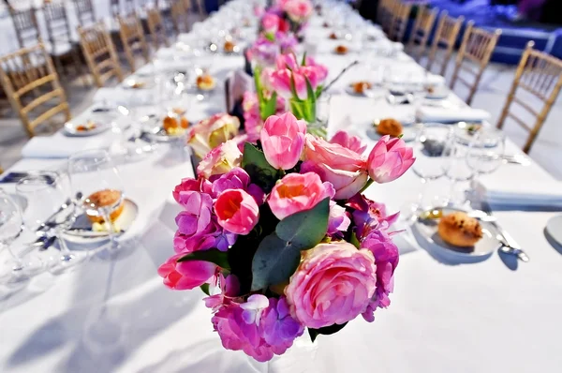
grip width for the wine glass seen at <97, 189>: 0.088 metres.
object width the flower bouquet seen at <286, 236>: 0.284 metres.
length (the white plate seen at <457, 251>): 0.142 metres.
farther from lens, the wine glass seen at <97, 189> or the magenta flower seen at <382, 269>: The wine glass.
